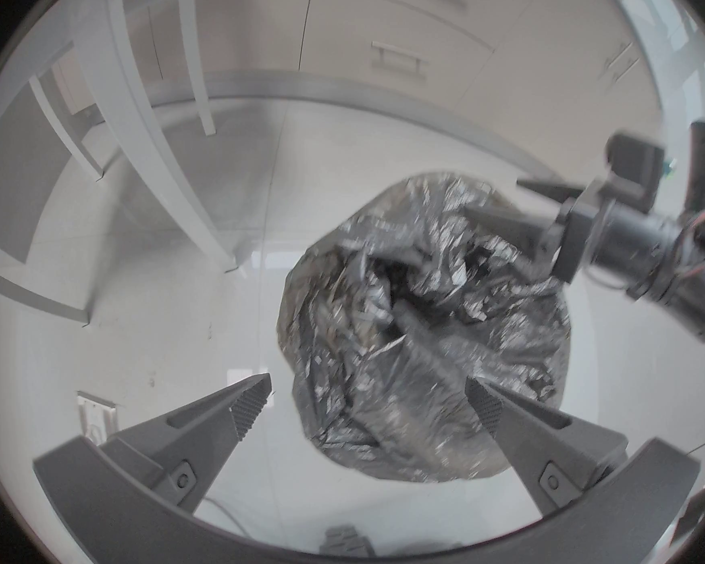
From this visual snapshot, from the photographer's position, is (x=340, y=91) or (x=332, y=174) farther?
(x=340, y=91)

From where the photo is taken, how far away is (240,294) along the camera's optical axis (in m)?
0.32

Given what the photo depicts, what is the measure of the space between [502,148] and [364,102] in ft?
1.88

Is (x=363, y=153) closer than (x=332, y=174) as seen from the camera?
No

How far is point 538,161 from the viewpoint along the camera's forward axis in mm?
634

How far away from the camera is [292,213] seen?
0.38 m

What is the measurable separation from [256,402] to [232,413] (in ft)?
0.06

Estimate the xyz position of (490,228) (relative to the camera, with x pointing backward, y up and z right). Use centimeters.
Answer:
(-12.5, 3.7, 9.6)

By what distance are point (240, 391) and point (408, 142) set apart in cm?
68.8

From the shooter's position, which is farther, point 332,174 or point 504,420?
point 332,174

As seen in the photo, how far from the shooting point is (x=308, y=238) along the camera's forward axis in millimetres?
375

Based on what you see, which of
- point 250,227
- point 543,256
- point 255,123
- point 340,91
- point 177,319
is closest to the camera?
point 543,256

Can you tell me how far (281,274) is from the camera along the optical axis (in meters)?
0.34

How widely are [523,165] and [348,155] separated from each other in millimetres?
860

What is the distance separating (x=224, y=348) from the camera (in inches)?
11.34

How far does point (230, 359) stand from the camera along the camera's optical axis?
0.938 feet

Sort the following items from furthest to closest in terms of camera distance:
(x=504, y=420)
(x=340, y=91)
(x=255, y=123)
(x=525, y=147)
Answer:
(x=525, y=147), (x=340, y=91), (x=255, y=123), (x=504, y=420)

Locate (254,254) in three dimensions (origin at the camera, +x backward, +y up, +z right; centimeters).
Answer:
(-34.3, 4.7, -17.1)

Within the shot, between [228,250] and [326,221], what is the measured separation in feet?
0.61

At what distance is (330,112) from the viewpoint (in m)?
0.50

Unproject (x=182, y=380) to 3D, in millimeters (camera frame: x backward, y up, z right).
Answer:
(-254, -153, -265)

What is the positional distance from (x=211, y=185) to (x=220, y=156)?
89 mm

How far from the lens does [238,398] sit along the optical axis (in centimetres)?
7.0
